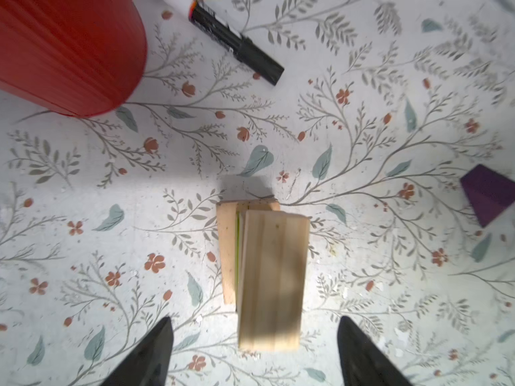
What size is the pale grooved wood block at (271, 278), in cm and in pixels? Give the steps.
Real span ≈ 6.0 cm
Opposite edges: (265, 350), (278, 211)
Span in pixels = √((278 − 265)² + (350 − 211)²) = 140 px
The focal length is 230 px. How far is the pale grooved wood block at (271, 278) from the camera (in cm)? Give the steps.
Depth = focal length × real span ÷ span in pixels = 230 × 6.0 ÷ 140 = 9.9 cm
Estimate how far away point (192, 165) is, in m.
0.194
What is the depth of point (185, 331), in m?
0.205
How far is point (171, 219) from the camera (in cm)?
19.5
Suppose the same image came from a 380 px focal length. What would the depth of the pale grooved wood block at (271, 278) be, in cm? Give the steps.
Depth = focal length × real span ÷ span in pixels = 380 × 6.0 ÷ 140 = 16.3 cm
